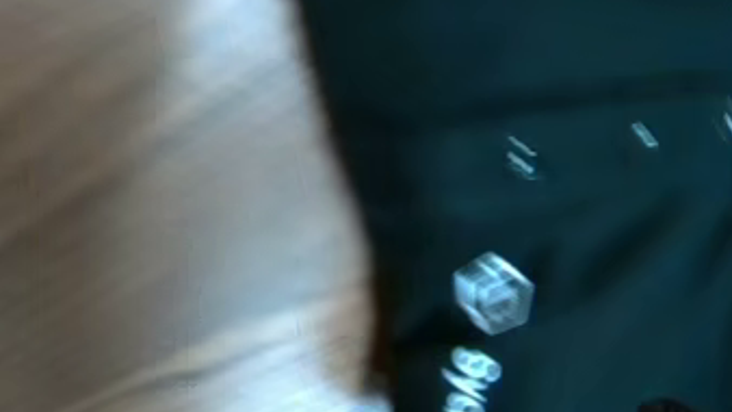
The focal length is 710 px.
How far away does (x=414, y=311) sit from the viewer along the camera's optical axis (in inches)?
10.33

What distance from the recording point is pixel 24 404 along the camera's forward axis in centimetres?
25.4

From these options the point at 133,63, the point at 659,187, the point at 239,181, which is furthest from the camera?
the point at 659,187

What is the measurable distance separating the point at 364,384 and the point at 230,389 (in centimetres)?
5.5

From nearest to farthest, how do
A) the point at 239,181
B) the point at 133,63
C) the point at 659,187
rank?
the point at 133,63 → the point at 239,181 → the point at 659,187

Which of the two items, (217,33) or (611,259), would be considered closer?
(217,33)

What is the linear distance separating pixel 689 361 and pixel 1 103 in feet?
0.909

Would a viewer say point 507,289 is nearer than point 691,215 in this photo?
Yes

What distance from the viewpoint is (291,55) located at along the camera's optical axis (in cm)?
24.7

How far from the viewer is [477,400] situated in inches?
10.16

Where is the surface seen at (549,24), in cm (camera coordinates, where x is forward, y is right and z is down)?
(25.3, 6.4, -6.4)

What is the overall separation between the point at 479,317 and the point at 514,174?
0.052m

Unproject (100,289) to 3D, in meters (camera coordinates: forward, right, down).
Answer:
(0.251, -0.097, 0.031)

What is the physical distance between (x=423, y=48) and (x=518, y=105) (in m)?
0.039

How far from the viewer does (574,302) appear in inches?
10.51

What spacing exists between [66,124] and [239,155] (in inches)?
2.39

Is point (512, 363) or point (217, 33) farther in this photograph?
point (512, 363)

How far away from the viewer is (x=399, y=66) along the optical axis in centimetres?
24.3

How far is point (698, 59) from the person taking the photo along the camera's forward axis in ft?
0.901

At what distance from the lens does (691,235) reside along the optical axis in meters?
0.283

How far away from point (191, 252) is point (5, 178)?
0.229ft

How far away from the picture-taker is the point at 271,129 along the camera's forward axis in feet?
0.826

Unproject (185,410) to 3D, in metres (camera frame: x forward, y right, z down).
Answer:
(0.274, -0.071, 0.080)
